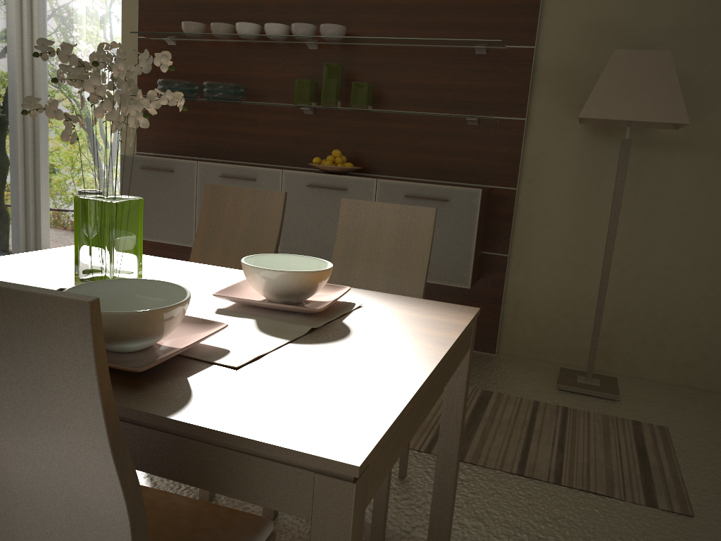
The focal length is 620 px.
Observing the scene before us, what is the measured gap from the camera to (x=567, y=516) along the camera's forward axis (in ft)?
7.16

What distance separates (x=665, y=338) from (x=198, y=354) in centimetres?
321

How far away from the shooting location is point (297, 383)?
108cm

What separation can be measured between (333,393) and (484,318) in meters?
2.98

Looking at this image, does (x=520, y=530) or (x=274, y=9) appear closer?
(x=520, y=530)

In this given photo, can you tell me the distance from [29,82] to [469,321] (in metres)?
4.75

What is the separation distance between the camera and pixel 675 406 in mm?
3316

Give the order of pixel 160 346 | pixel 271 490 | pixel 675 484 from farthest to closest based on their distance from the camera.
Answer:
pixel 675 484
pixel 160 346
pixel 271 490

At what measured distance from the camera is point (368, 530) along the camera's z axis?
201cm

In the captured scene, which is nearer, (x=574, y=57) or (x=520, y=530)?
(x=520, y=530)

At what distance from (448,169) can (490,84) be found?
55 cm

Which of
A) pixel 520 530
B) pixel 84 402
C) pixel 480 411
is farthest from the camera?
pixel 480 411

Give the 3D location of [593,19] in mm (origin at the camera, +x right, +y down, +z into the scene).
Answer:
(1305, -1403, 3491)

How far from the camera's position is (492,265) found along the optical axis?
12.6 ft

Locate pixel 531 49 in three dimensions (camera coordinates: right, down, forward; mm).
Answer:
(981, -1268, 3588)

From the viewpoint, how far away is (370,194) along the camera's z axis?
369cm

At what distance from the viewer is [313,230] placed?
384 cm

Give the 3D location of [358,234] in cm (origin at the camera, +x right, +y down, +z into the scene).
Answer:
(-1, -13, 227)

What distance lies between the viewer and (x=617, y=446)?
2766mm

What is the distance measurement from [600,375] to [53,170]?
441 centimetres

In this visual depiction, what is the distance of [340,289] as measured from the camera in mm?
1694

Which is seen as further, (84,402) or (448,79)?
(448,79)

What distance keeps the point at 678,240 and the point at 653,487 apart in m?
1.62
